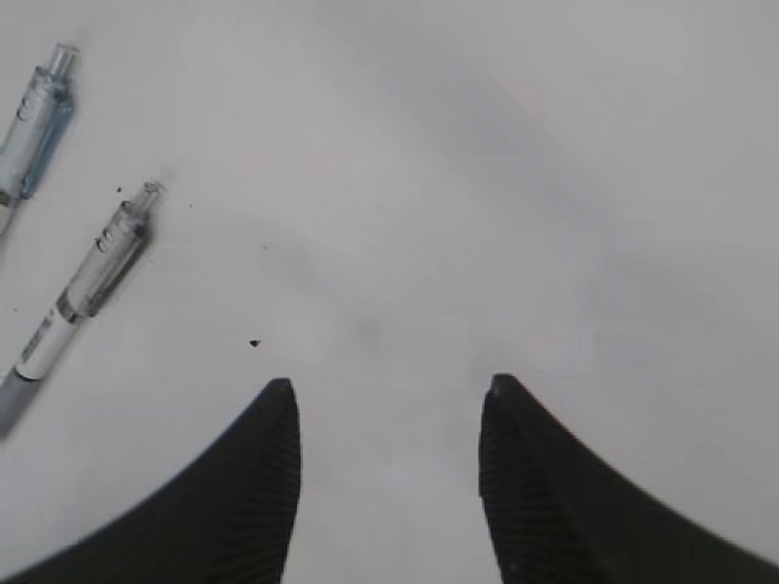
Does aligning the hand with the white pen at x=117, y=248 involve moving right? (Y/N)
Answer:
N
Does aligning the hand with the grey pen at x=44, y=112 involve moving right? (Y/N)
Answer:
N
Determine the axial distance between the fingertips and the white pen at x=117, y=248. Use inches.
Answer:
About 4.3 in.
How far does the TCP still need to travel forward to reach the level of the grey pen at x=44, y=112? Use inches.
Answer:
5.1 in along the approach axis.
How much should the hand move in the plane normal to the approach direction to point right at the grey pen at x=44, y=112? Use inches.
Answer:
Move 4.8 in left and 1.3 in up.
